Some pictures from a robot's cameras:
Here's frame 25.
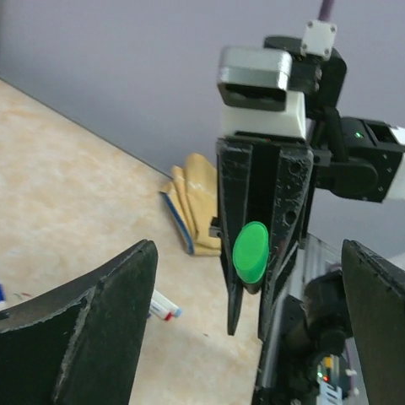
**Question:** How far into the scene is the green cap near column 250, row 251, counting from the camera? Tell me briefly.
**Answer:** The green cap near column 250, row 251 sits about 0.181 metres away.

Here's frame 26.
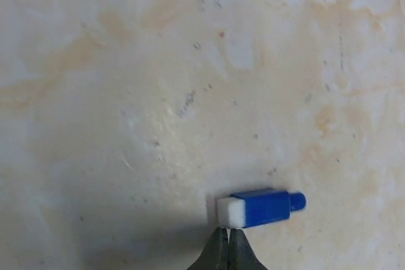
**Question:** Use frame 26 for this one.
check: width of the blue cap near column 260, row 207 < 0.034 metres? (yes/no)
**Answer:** Yes.

